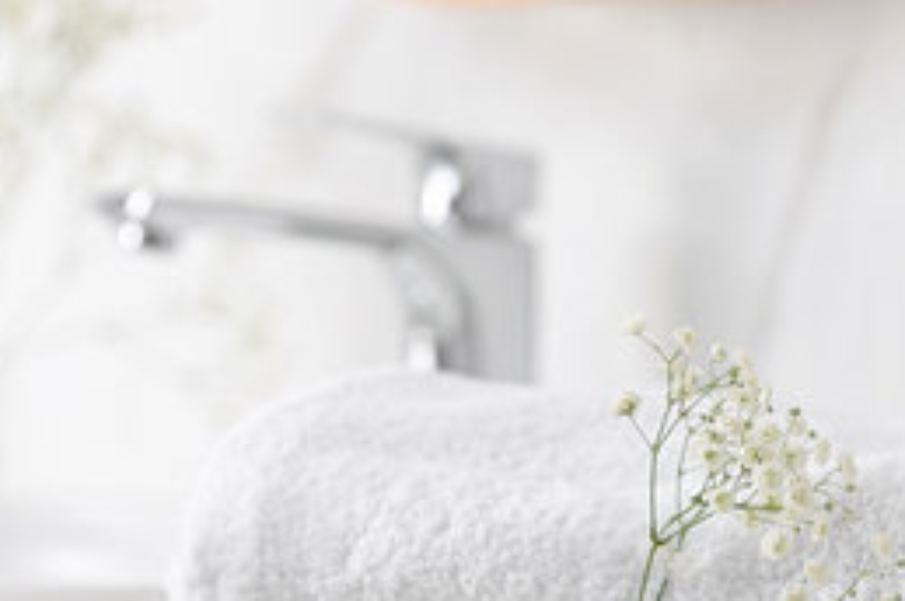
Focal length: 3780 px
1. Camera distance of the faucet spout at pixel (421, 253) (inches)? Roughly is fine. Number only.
56
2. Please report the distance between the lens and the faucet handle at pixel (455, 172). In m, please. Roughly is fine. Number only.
1.42
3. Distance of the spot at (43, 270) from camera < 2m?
yes
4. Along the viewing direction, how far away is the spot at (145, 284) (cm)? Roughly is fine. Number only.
167
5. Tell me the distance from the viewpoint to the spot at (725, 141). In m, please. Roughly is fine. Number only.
1.43
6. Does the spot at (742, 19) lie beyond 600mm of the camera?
yes
